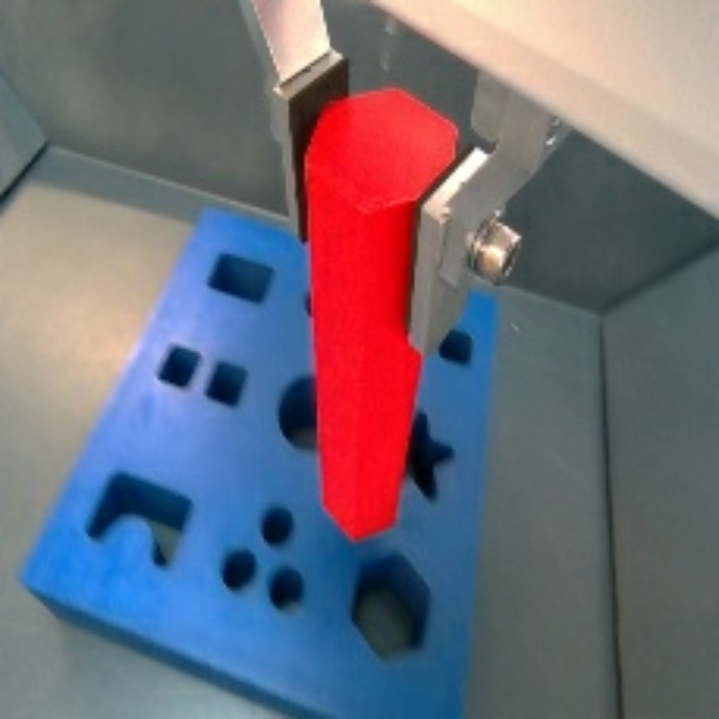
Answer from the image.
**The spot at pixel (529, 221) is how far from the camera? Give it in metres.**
Depth: 0.399 m.

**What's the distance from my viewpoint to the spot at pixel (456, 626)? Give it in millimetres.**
250 mm from the camera.

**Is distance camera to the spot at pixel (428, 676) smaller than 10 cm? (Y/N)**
N

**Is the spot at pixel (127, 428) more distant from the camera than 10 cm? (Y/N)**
Y

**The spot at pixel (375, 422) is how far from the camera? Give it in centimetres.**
Somewhere near 16.6 cm.

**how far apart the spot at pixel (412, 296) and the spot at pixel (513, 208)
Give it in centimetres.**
30.2 cm or so.

